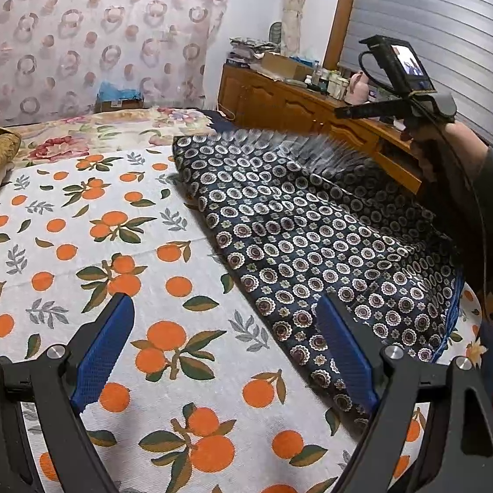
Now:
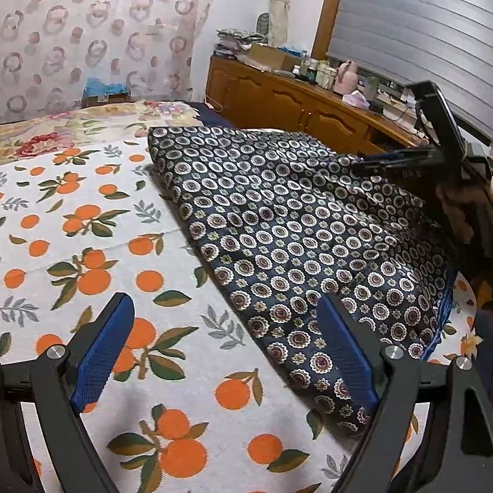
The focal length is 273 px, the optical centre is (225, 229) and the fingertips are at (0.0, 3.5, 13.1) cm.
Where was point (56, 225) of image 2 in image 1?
[83, 230]
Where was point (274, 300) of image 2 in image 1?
[296, 306]
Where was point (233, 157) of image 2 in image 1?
[255, 167]
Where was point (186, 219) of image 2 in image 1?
[212, 228]
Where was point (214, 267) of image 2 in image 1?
[241, 274]
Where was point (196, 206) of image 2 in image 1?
[222, 216]
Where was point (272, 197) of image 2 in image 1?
[292, 208]
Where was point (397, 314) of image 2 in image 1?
[407, 321]
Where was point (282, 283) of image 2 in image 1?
[303, 291]
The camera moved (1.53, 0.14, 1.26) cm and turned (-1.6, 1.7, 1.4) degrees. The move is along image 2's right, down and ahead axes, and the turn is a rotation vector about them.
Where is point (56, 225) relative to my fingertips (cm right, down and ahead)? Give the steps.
Same point in image 1: (83, 230)
Lens distortion: too large to triangulate
Depth by eye: about 21.9 cm
Right of the camera: about -15.6 cm
Down from the camera: about -0.3 cm
From the fingertips = (right, down, depth) - fingertips = (-15.6, -0.3, 21.9) - (0.0, 3.5, 13.1) = (-15.6, -3.8, 8.8) cm
Between the fingers? no
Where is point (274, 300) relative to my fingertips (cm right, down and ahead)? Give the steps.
Same point in image 1: (296, 306)
Lens distortion: too large to triangulate
Depth by eye: about 19.3 cm
Right of the camera: about 3.6 cm
Down from the camera: about 5.3 cm
From the fingertips = (right, down, depth) - fingertips = (3.6, 5.3, 19.3) - (0.0, 3.5, 13.1) = (3.6, 1.8, 6.2) cm
Between the fingers? no
